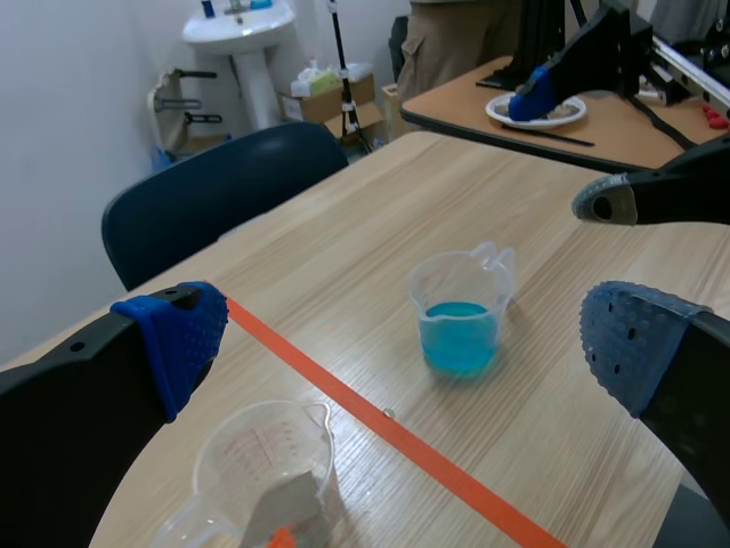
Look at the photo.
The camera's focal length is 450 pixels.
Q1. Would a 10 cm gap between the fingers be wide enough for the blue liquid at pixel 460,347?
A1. Yep

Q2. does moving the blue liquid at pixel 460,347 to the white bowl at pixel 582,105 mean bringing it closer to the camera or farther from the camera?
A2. Farther

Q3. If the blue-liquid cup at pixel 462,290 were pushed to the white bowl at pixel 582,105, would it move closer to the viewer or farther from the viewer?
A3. Farther

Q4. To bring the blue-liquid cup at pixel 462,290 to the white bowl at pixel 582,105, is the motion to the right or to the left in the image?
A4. Right

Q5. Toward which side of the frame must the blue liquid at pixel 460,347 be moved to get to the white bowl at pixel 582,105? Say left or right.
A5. Right

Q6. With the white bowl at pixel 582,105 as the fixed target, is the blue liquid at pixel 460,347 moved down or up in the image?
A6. Up

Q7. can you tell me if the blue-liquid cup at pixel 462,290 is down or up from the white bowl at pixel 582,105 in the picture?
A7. Down

